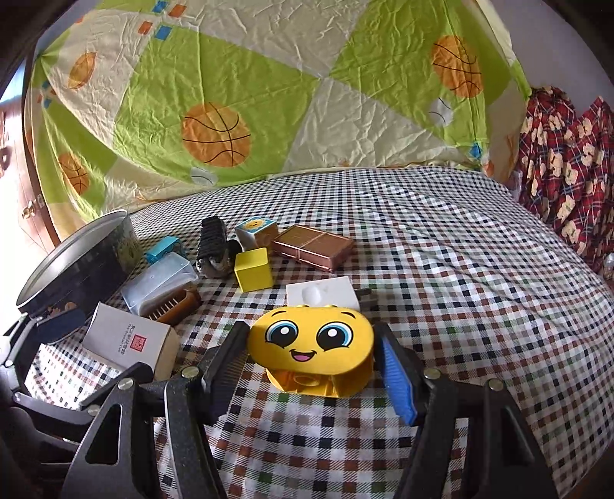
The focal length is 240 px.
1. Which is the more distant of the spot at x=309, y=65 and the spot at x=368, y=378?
The spot at x=309, y=65.
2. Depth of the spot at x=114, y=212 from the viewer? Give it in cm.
About 31.7 cm.
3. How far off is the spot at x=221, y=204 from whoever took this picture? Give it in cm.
About 41.6 cm.
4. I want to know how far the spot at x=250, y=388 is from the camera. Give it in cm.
About 12.7 cm.
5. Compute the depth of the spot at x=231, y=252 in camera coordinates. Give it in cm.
About 21.7 cm.
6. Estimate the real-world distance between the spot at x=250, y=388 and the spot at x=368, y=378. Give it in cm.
About 7.1 cm.
